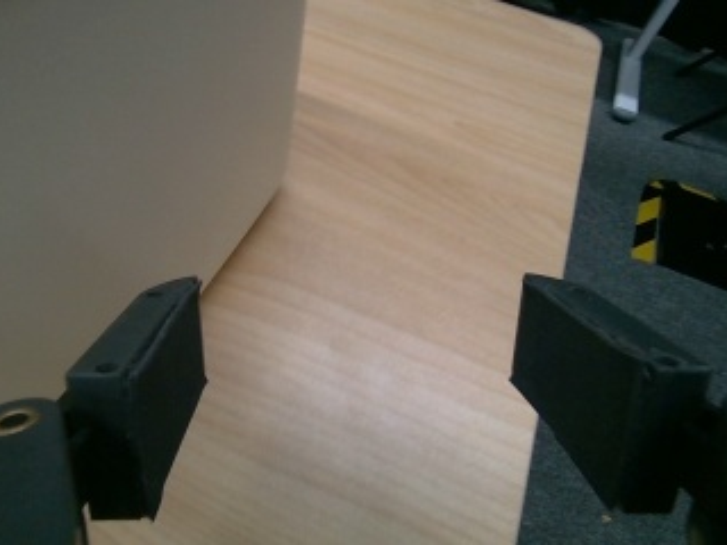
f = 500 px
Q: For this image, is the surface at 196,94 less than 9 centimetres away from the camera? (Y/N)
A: N
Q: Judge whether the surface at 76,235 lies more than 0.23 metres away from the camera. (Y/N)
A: N
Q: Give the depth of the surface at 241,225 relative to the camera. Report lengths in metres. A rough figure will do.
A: About 0.22 metres.
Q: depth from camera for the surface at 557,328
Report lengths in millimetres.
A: The depth is 87 millimetres.
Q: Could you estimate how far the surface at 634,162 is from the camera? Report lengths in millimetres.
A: About 1403 millimetres from the camera.
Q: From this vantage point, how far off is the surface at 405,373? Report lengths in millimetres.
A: About 212 millimetres.
